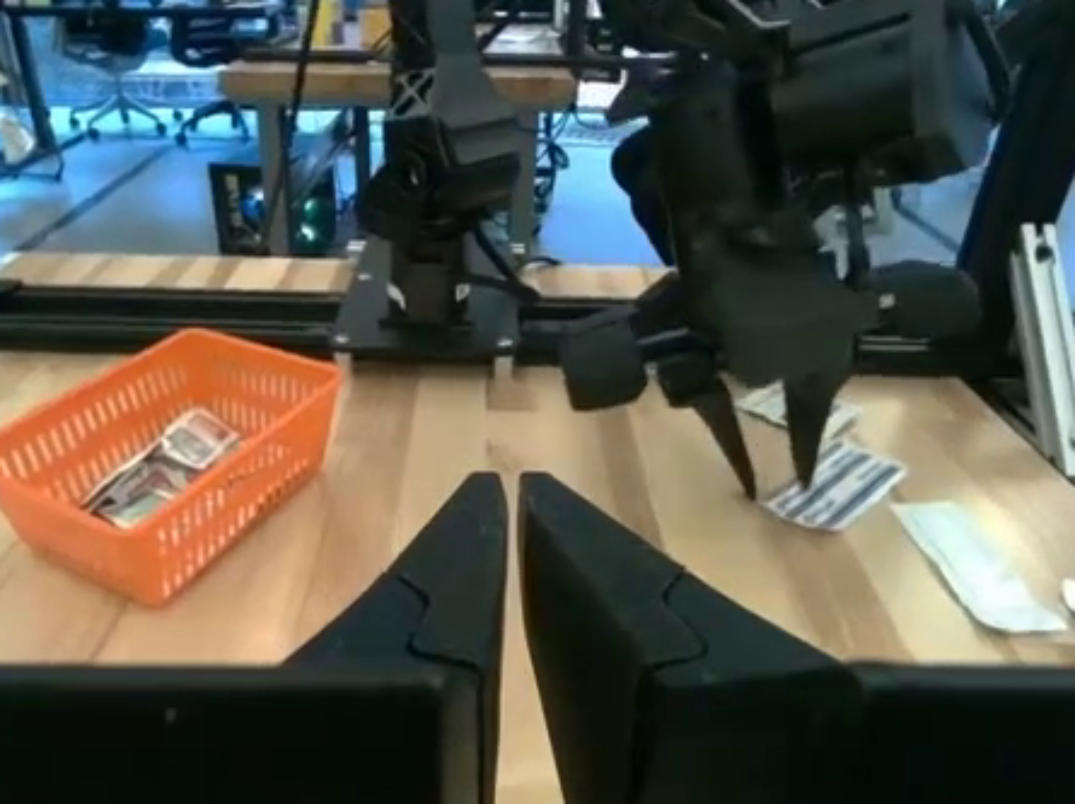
Prompt: The orange tray at column 42, row 462 — how wide is it in reality (centimeters)?
Response: 15.8 cm

